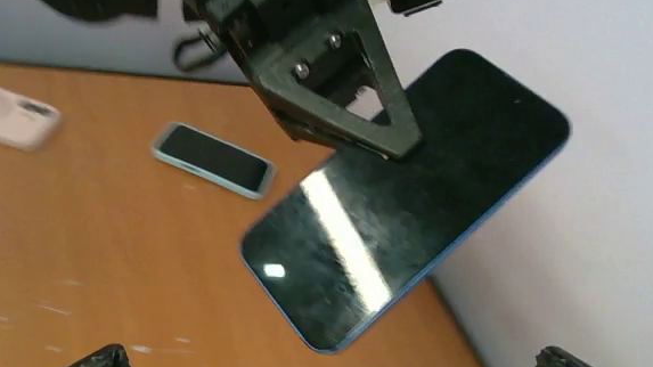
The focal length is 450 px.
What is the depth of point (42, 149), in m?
0.511
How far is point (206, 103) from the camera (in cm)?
68.6
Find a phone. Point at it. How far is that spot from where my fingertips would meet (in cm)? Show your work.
Where the fingertips would meet: at (333, 363), depth ≈ 9.6 cm
Phone: at (184, 147), depth ≈ 58.8 cm
Forward = object depth − fingertip depth = 58.8 − 9.6 = 49.2 cm
Right of the fingertips ≈ -19.0 cm
Down from the fingertips ≈ -11.6 cm
Distance = √(forward² + right² + down²) = √(49.2² + (-19.0)² + (-11.6)²) = 54.0 cm
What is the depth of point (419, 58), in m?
0.647
